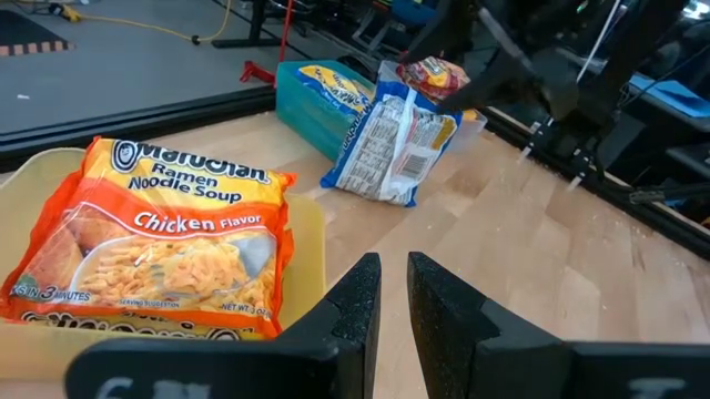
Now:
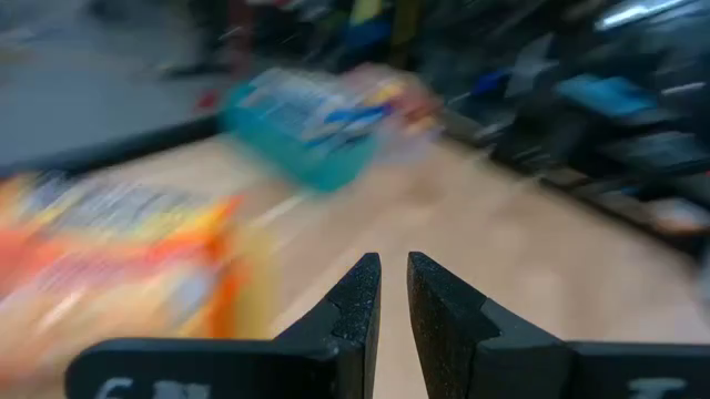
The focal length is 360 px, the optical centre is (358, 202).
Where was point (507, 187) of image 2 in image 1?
[550, 187]
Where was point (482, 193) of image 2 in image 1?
[523, 190]
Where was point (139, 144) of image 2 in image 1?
[195, 113]
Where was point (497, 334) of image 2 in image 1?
on the gripper
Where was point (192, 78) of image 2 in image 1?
[236, 50]
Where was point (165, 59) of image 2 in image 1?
[212, 29]
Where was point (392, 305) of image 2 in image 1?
hidden
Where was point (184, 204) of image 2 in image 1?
[245, 176]
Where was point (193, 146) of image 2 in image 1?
[244, 119]
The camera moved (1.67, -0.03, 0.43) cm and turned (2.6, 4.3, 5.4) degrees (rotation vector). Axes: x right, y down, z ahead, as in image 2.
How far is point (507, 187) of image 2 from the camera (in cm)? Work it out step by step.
Same point in image 1: (550, 187)
Lens distortion: small
Without the rotation = (550, 187) rotated by (-2.6, -4.3, -5.4) degrees = (515, 187)
Shift in x = 515 - 507 = 8 px, too small to triangulate
Depth by eye ≈ 65.0 cm
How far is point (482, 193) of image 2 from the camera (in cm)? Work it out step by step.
Same point in image 1: (523, 190)
Lens distortion: small
Without the rotation = (523, 190) rotated by (-2.6, -4.3, -5.4) degrees = (490, 193)
Shift in x = 490 - 482 = 8 px, too small to triangulate
Depth by eye ≈ 59.7 cm
